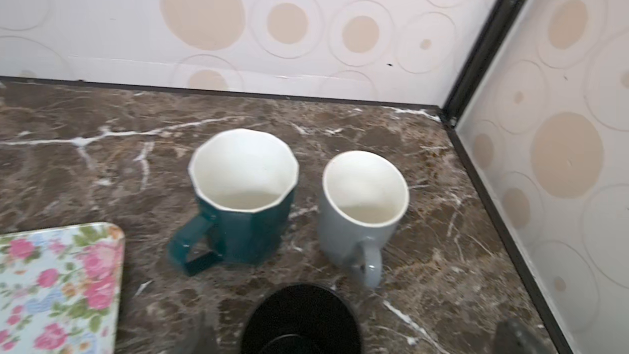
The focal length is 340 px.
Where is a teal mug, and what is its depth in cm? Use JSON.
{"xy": [242, 213], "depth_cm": 24.7}
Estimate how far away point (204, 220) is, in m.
0.25
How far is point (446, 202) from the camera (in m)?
0.46
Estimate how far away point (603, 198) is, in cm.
38.6
